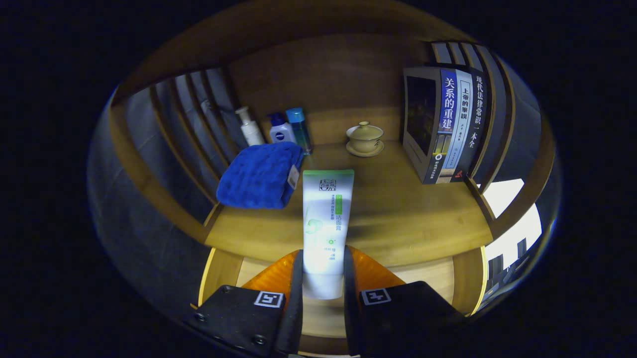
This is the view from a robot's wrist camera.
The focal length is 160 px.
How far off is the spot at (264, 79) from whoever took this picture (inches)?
Around 12.5 inches.
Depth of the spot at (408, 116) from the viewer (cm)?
Around 27.0 centimetres.
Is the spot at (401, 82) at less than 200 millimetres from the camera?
Nope.
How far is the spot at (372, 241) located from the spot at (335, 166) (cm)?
Around 20.4 centimetres.
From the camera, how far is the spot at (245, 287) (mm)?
Around 68 millimetres.
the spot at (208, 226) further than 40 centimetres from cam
Nope.
